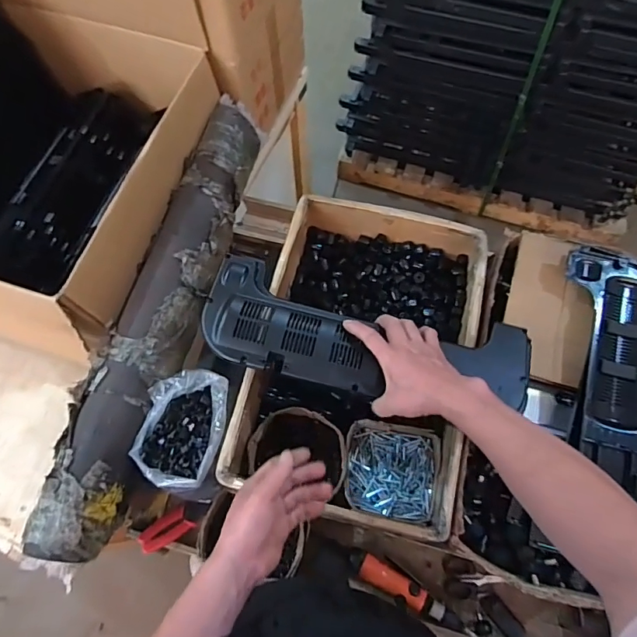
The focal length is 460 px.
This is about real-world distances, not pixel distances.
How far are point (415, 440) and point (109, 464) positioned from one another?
506mm

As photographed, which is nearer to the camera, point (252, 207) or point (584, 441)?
point (584, 441)

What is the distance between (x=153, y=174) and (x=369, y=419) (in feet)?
1.870

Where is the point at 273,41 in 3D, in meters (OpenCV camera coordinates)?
(-0.099, -0.606, 1.011)

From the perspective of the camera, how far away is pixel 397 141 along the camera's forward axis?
180.9 centimetres

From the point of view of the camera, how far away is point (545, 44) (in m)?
1.156

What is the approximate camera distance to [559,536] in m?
0.461

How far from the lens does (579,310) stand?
2.641 ft

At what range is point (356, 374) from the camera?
2.135ft

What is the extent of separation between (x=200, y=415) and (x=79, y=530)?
22.9cm

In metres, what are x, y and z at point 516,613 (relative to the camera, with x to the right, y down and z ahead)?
(0.345, 0.512, 0.803)

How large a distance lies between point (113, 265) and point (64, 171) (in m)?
0.315

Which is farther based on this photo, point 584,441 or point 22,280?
point 22,280

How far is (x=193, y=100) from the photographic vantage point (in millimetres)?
851

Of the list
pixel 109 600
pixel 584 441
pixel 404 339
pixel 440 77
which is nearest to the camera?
pixel 404 339

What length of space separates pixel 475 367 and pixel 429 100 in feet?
4.231

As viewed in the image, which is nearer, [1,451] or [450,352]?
[450,352]

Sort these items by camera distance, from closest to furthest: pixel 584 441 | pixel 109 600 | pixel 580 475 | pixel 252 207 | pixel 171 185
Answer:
1. pixel 580 475
2. pixel 584 441
3. pixel 171 185
4. pixel 252 207
5. pixel 109 600

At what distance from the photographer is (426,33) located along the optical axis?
1.278m

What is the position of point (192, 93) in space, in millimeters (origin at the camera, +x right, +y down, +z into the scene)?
(-231, -412, 847)

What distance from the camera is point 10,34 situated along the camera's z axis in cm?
90.7

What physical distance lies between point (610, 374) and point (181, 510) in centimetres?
77.5

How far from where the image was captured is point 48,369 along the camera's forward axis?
3.195 feet
